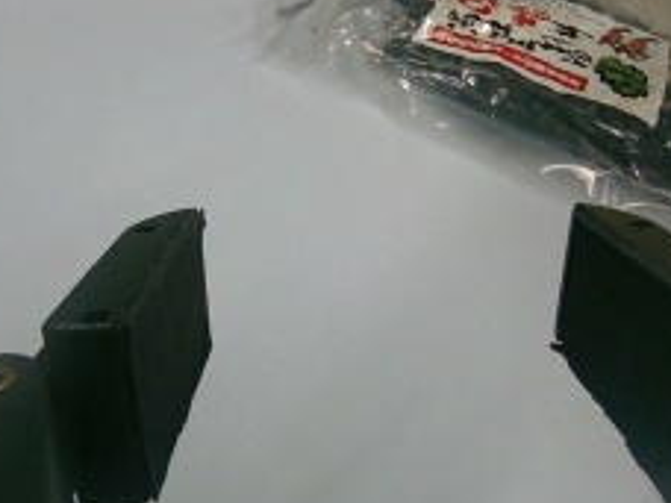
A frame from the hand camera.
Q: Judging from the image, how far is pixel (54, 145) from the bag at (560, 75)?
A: Roughly 9 inches in a straight line.
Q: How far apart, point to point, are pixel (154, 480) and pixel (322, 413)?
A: Straight line: 5 inches.
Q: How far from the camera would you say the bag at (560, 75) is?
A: The bag at (560, 75) sits about 12 inches away.
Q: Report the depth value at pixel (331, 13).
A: It's 13 inches away.
